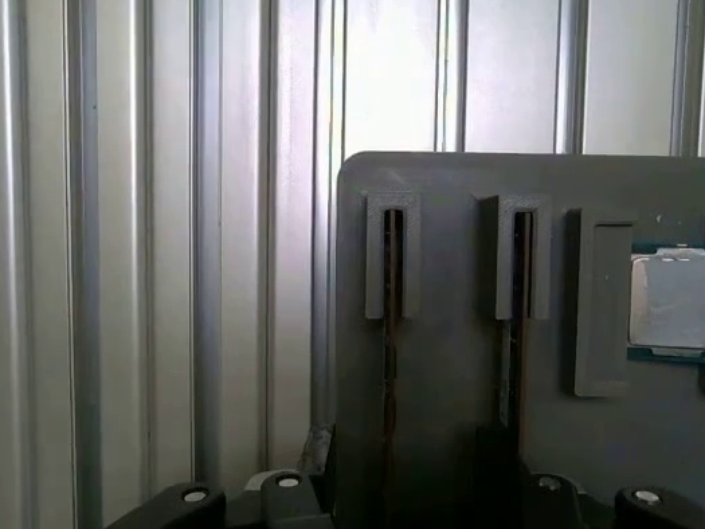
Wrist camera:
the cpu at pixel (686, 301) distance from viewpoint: 15.9 centimeters
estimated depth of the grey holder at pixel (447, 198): 16.6 centimeters
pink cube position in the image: can't see any pink cube
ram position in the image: (391, 352)
